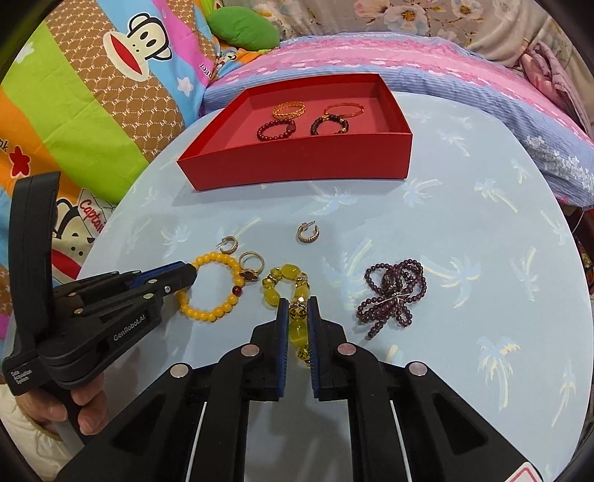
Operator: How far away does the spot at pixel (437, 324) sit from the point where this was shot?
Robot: I'd say 12.4 centimetres.
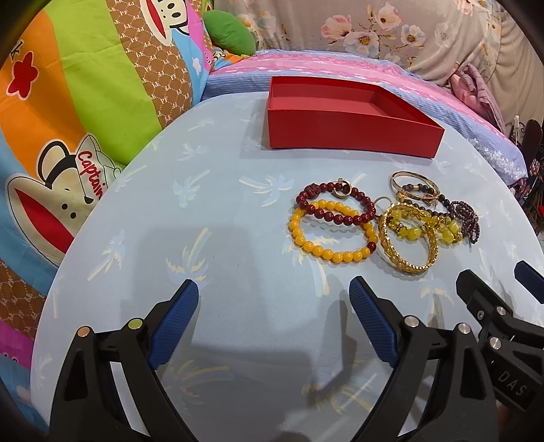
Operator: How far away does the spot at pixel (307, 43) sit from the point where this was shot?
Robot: I'd say 88.1 centimetres.
